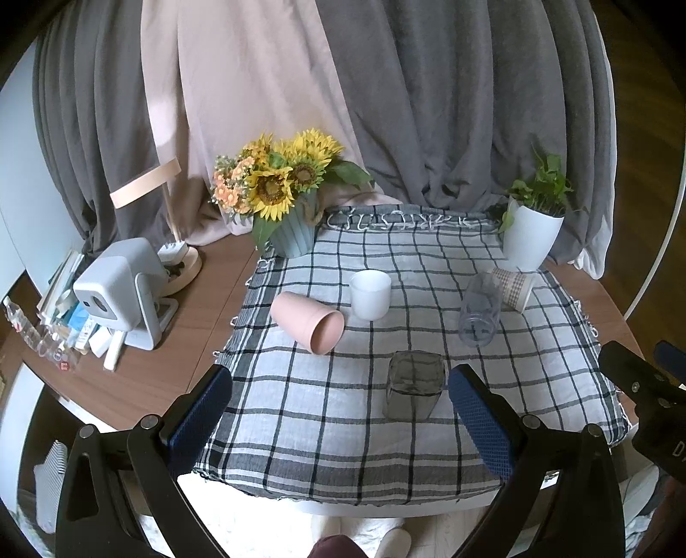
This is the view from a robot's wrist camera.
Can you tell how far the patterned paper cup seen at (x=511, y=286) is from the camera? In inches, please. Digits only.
15.6
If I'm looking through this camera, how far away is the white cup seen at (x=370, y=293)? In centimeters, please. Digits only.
39.1
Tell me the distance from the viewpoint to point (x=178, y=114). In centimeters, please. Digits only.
45.9
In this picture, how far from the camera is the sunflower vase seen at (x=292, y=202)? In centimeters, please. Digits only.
41.2
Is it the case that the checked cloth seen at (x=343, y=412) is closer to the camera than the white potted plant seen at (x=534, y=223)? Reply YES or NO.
YES
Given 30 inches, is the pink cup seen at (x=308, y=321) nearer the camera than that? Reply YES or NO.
YES
